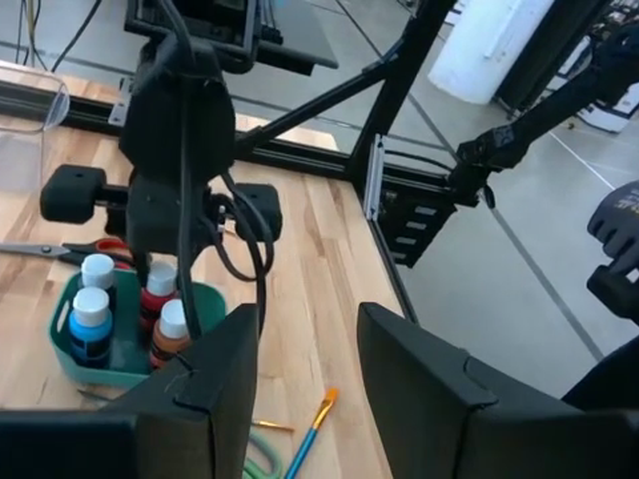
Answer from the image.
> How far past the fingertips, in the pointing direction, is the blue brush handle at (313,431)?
Along the tool axis, the blue brush handle at (313,431) sits beyond the tool tip by 0.238 meters.
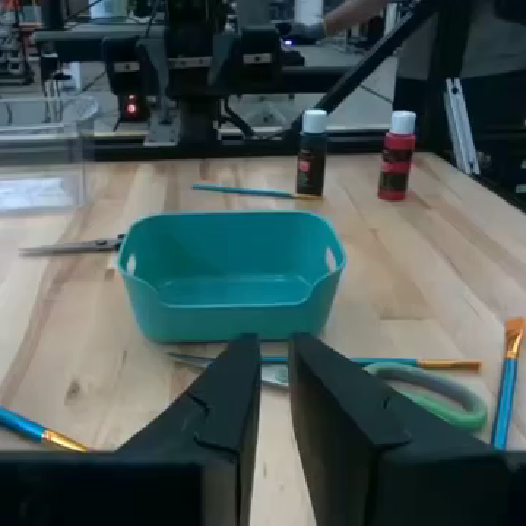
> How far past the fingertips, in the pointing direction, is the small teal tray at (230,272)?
Along the tool axis, the small teal tray at (230,272) sits beyond the tool tip by 0.278 meters.
